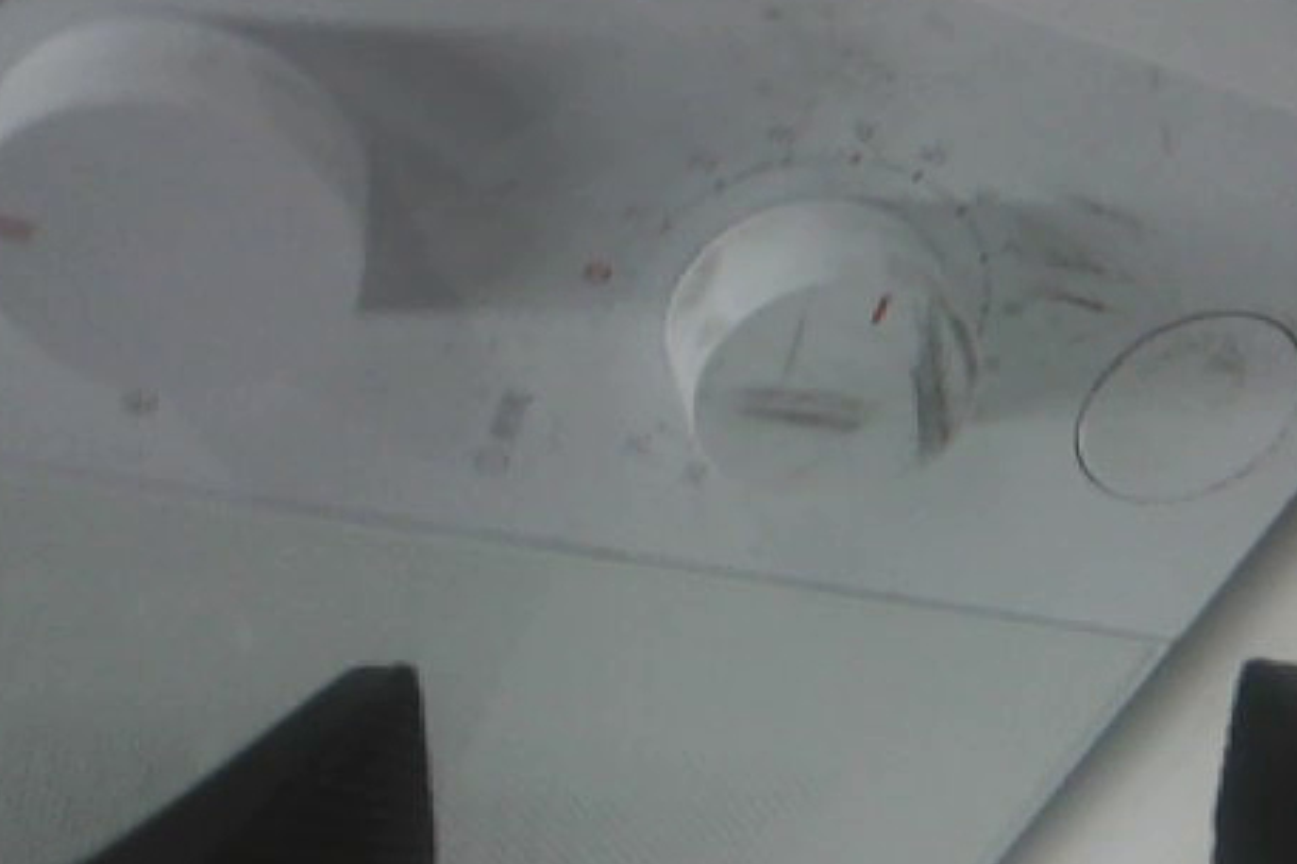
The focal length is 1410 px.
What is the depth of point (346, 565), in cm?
18.9
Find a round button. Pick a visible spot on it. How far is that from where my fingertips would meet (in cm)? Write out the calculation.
Where the fingertips would meet: at (820, 770), depth ≈ 12.0 cm
Round button: at (160, 188), depth ≈ 13.3 cm
Forward = object depth − fingertip depth = 13.3 − 12.0 = 1.3 cm
Right of the fingertips ≈ -6.2 cm
Down from the fingertips ≈ -5.1 cm
Total distance = √(forward² + right² + down²) = √(1.3² + (-6.2)² + (-5.1)²) = 8.1 cm
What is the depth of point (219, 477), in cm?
17.5
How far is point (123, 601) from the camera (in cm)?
18.5
